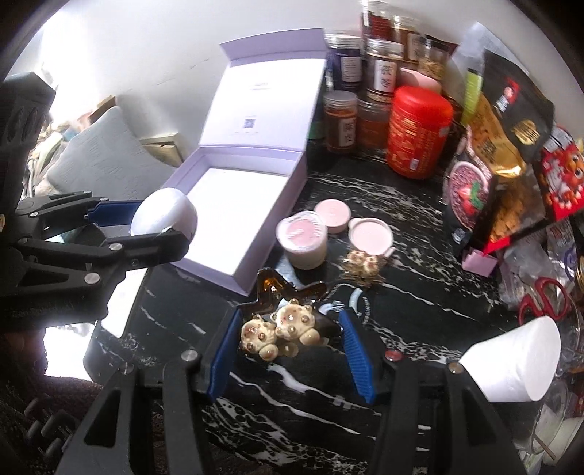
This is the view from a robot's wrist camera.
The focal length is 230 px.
Q: What depth would a depth sensor at the camera report for point x=199, y=220?
A. 0.205 meters B. 0.360 meters
A: B.
Q: How far does the camera sit from point x=101, y=317?
A. 0.066 meters B. 0.109 meters C. 0.040 meters
A: A.
Q: From where this photo was taken, how far away is point x=179, y=178?
A. 0.174 meters B. 0.373 meters
A: B.
Q: Range to point x=325, y=105?
A. 0.330 meters B. 0.152 meters
A: A.
